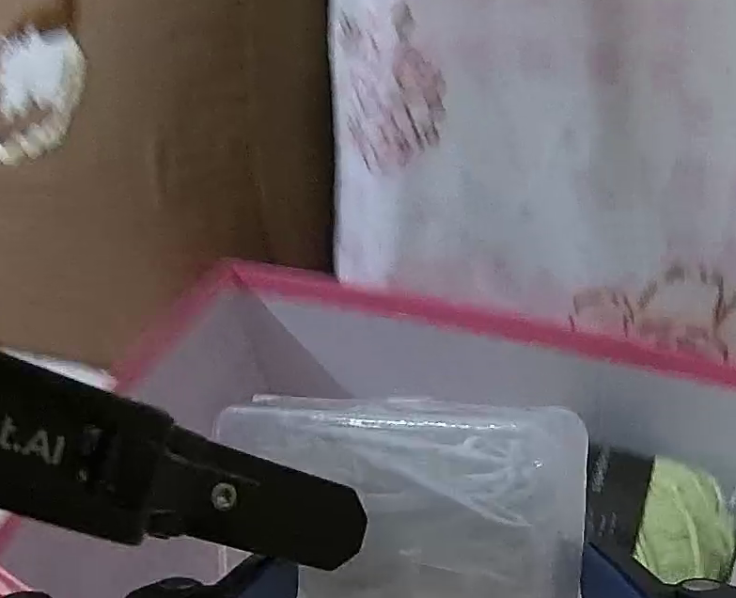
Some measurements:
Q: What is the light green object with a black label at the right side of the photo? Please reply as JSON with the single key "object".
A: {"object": "ball of yarn"}
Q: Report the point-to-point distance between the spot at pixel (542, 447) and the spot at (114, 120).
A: About 0.339m, straight-line.
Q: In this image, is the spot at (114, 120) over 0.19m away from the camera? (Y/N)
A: Y
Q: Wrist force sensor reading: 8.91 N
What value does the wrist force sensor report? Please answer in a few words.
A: 8.91 N
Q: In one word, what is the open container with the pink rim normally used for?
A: Storage
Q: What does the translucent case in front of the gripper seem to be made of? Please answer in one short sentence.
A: It seems to be made of clear plastic.
